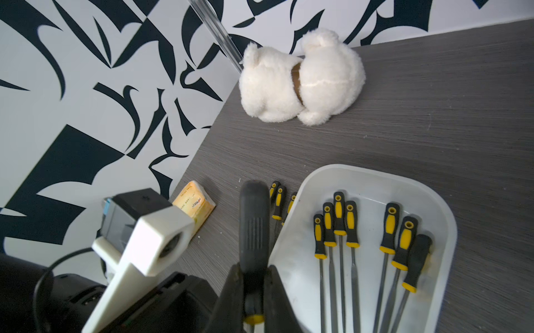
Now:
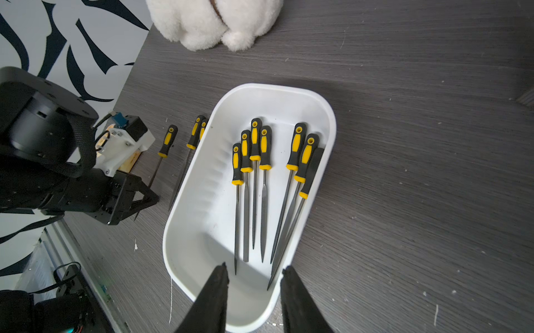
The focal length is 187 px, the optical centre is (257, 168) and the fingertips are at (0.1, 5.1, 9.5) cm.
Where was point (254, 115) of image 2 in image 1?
[337, 188]
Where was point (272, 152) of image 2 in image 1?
[359, 228]
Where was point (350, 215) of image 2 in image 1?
[475, 322]
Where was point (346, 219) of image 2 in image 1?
[471, 328]
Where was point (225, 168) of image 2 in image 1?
[305, 237]
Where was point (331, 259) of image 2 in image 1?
out of view
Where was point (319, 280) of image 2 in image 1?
out of view
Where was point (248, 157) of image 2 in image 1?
[332, 230]
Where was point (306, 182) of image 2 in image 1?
[409, 272]
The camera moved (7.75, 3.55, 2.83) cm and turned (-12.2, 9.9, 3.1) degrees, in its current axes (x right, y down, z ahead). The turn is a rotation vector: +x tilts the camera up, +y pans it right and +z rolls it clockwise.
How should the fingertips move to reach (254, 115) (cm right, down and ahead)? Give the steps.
Same point in image 1: (337, 188)
Lens distortion: small
With the camera's turn undone = (337, 188) rotated by (12.2, -9.9, -3.1) degrees = (301, 145)
Shift in x = 301 - 254 = 47 px
Pixels from centre = 301 - 257 = 44 px
Depth = (focal length * move right - pixels from centre * move ahead) / shift = (187 * 7.75 - 44 * 2.83) / 47 = (1449.25 - 124.52) / 47 = 1324.73 / 47 = 28.2 cm
Right of the camera ~ -0.3 cm
Down from the camera ~ -7.4 cm
Offset = (right, down, depth) - fingertips = (-0.3, -7.4, 28.2) - (0.1, 5.1, 9.5) = (-0.4, -12.5, 18.7) cm
Is that point where the fingertips would close? no
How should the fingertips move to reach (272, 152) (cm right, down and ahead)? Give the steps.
Same point in image 1: (359, 228)
Lens distortion: small
With the camera's turn undone = (359, 228) rotated by (12.2, -9.9, -3.1) degrees = (319, 179)
Shift in x = 319 - 272 = 47 px
Pixels from centre = 319 - 257 = 62 px
Depth = (focal length * move right - pixels from centre * move ahead) / shift = (187 * 7.75 - 62 * 2.83) / 47 = (1449.25 - 175.46) / 47 = 1273.79 / 47 = 27.1 cm
Right of the camera ~ 2.3 cm
Down from the camera ~ -2.1 cm
Offset = (right, down, depth) - fingertips = (2.3, -2.1, 27.1) - (0.1, 5.1, 9.5) = (2.2, -7.2, 17.6) cm
Is that point where the fingertips would close? no
